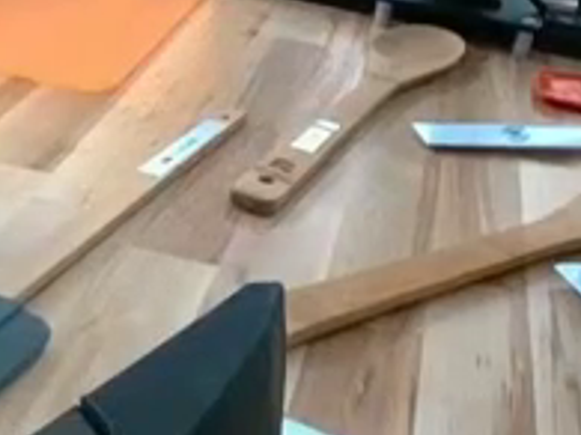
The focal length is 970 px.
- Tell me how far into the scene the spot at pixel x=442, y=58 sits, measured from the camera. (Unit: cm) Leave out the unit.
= 67.0
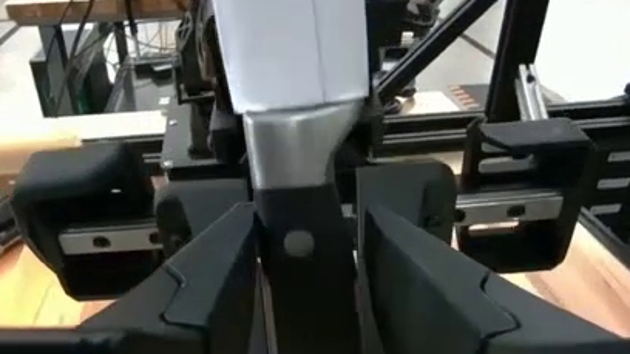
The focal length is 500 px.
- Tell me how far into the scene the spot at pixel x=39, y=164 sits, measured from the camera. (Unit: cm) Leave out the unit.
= 15.8
